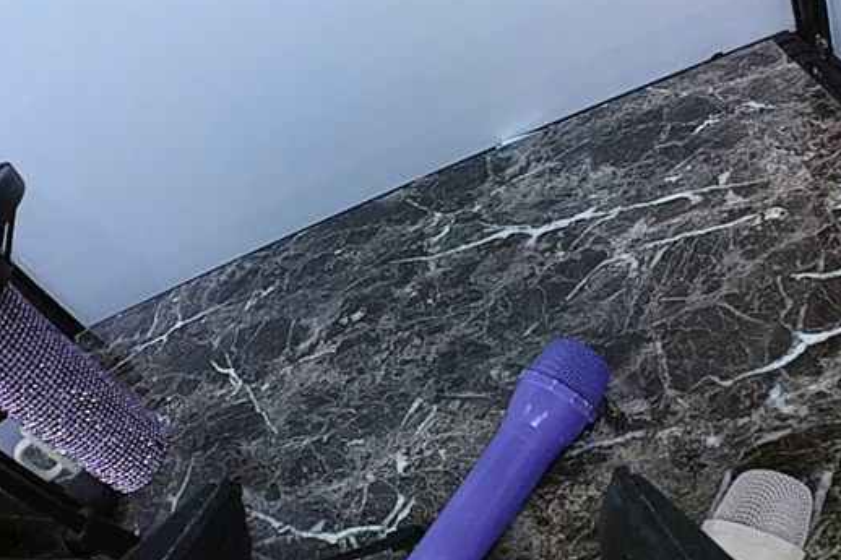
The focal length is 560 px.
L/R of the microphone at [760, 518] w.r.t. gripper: right
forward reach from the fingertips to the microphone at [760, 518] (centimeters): 4.5
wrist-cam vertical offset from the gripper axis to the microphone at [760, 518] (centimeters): down 9.4
